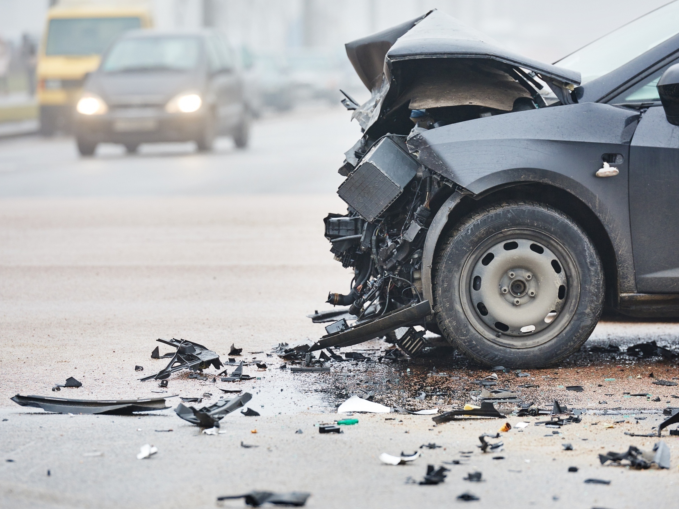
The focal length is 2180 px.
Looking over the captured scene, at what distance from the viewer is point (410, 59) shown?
11073mm

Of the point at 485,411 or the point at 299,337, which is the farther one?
the point at 299,337

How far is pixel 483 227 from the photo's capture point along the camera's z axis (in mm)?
11068

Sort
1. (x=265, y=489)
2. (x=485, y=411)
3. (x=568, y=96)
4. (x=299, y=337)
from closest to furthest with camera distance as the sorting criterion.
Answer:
(x=265, y=489)
(x=485, y=411)
(x=568, y=96)
(x=299, y=337)

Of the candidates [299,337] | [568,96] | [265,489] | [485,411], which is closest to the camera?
[265,489]

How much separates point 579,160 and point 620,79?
0.63 m

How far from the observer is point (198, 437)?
8976 millimetres

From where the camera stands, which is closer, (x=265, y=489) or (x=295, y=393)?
(x=265, y=489)

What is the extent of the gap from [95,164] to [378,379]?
92.6 feet

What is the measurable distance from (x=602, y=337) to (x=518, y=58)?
120 inches

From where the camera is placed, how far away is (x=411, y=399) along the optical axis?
33.7 ft

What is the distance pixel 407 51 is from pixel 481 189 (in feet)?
2.64

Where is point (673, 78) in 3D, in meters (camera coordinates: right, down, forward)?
(1.62, -0.85, 10.54)

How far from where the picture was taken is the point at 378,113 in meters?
11.8

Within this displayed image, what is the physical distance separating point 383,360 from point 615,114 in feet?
6.62

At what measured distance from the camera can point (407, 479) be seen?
25.8ft

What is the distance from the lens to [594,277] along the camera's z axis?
11033 millimetres

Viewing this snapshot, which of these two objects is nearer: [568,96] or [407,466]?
[407,466]

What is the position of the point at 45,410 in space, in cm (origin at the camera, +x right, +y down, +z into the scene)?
(-133, 71, 989)

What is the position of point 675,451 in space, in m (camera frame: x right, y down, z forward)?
(1.31, 0.77, 8.52)

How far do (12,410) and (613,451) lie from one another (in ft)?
9.62

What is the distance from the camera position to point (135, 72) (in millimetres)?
40532

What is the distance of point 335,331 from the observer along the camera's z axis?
1169cm
